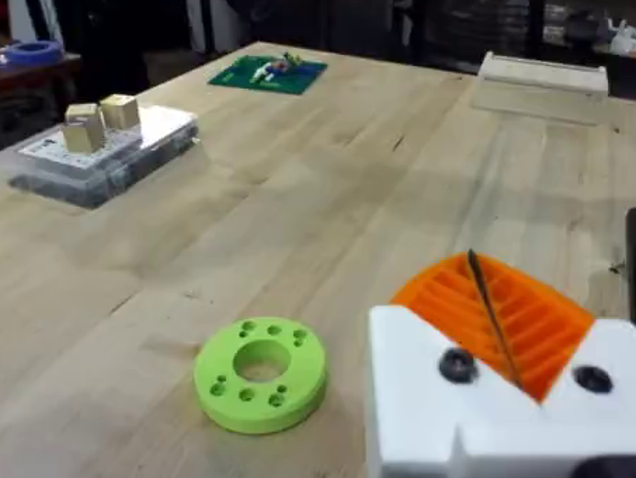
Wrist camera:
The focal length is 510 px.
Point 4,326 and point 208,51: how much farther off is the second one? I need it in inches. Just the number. 101.6
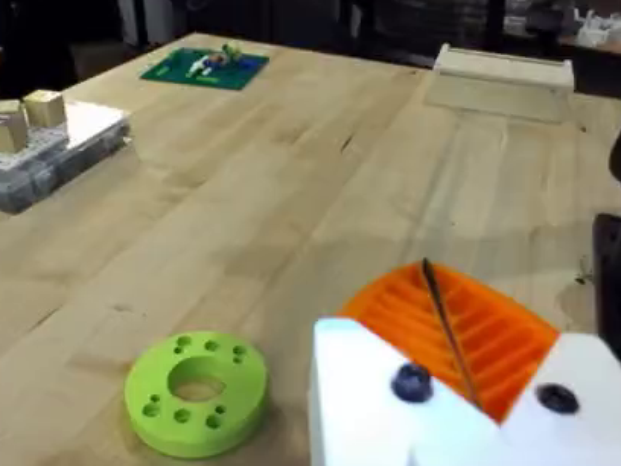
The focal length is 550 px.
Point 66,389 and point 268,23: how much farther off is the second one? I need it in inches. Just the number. 60.7
